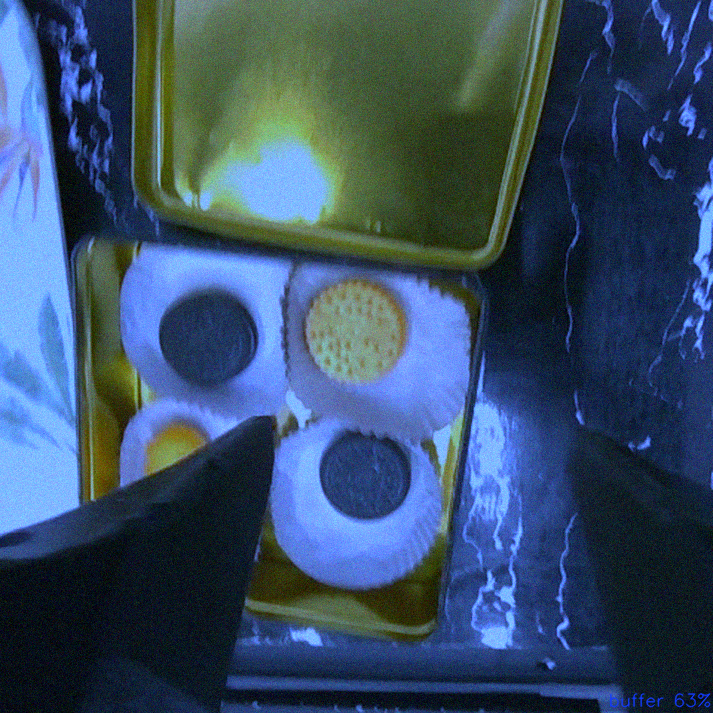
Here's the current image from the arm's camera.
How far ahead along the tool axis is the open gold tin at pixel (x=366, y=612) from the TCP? 0.7 cm
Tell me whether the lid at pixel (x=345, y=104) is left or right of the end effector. Left
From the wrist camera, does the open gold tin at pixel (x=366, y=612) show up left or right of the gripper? Left
